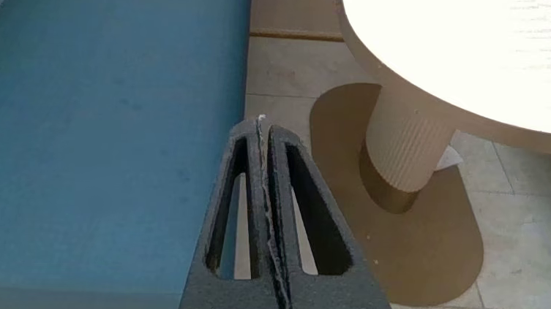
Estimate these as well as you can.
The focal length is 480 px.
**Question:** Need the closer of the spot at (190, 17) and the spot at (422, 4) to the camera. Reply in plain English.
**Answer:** Looking at the spot at (190, 17) and the spot at (422, 4), what sits nearer the lens is the spot at (422, 4).

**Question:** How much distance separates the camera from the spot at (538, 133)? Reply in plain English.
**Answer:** The estimated depth of the spot at (538, 133) from the camera is 362 millimeters.

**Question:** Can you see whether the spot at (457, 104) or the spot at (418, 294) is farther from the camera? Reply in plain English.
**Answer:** From the camera's viewpoint, the farther of the spot at (457, 104) and the spot at (418, 294) is the spot at (418, 294).

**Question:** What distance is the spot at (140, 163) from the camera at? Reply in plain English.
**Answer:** The depth of the spot at (140, 163) is 669 millimeters.

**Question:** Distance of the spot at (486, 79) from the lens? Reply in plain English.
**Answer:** The distance between the lens and the spot at (486, 79) is 396 millimeters.

